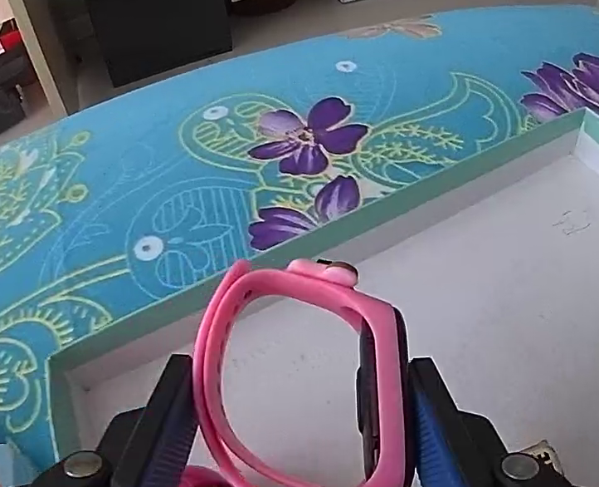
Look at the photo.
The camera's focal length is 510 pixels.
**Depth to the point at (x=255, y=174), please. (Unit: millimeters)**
Its depth is about 270 millimeters.

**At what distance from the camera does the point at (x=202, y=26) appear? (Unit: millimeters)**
1140 millimeters, roughly.

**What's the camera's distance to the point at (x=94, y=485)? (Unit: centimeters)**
Roughly 7.4 centimeters from the viewpoint.

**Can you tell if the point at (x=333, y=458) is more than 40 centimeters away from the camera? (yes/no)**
No

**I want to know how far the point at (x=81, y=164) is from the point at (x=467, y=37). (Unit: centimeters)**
Around 27.8 centimeters.

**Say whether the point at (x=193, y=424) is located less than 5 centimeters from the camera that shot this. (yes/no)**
No

